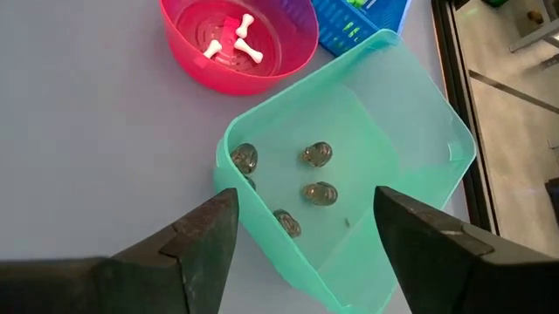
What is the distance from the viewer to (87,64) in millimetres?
185

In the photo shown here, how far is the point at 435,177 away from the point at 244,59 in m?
0.185

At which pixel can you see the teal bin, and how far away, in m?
[350, 174], 0.251 m

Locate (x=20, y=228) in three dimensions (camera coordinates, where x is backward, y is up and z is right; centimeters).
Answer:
(-14.7, -3.7, -13.5)

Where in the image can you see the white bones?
(250, 52)

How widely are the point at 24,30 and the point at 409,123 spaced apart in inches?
11.57

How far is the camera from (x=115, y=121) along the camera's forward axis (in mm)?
182

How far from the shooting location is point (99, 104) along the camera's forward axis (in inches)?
7.11

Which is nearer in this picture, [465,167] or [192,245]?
[192,245]

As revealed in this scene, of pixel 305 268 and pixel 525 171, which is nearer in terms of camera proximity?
pixel 305 268

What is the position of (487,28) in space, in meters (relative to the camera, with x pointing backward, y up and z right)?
(-2.357, 1.080, 1.749)

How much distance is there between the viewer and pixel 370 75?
0.263 metres

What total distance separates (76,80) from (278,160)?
145mm

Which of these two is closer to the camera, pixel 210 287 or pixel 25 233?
pixel 210 287

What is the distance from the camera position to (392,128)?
0.275m

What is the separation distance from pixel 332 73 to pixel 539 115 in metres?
2.900

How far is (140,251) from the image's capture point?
0.062 meters

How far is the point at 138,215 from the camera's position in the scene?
172 mm

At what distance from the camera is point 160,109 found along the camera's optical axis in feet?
0.644
